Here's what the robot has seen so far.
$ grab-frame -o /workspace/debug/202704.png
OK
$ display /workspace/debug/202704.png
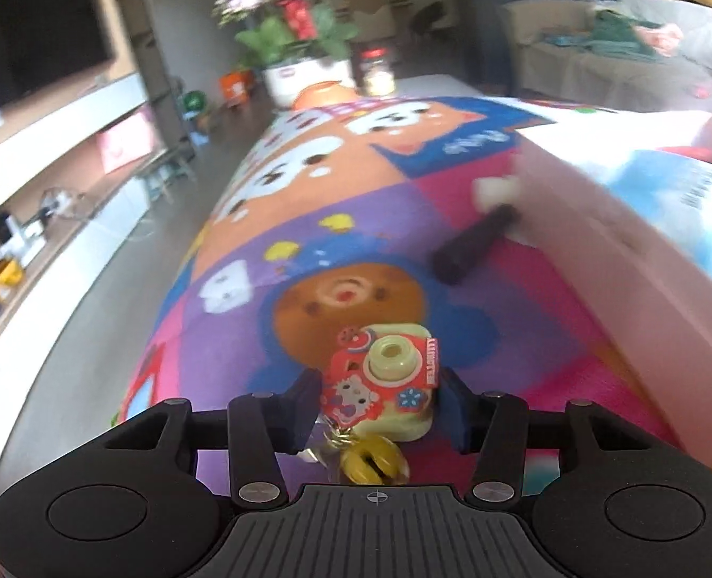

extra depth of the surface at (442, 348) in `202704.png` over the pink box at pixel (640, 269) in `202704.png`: 58 millimetres
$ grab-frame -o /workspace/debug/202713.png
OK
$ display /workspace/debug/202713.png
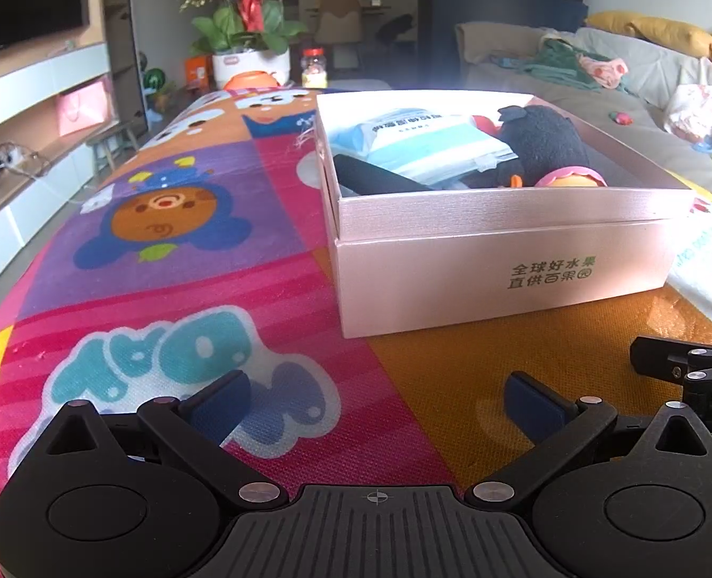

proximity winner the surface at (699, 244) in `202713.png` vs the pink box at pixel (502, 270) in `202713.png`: the pink box at pixel (502, 270) in `202713.png`
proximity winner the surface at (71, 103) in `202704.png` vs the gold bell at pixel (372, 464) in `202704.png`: the gold bell at pixel (372, 464) in `202704.png`
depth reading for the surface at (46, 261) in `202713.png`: 227 millimetres
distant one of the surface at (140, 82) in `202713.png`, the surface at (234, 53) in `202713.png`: the surface at (140, 82) in `202713.png`
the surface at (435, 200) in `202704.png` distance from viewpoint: 281 millimetres
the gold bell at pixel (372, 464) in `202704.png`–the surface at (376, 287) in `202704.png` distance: 119 millimetres
